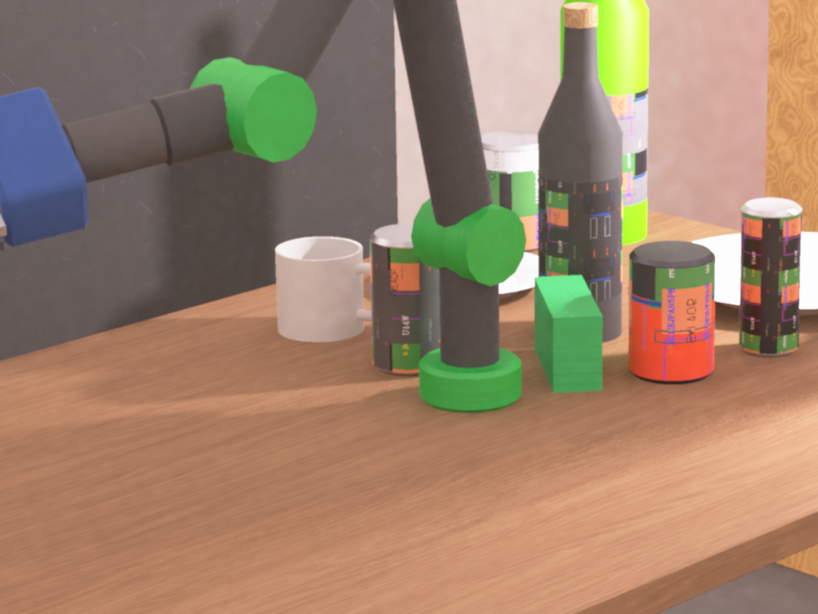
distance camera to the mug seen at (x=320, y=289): 2.6 m
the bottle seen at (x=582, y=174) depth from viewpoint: 2.5 m
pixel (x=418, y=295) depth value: 2.4 m
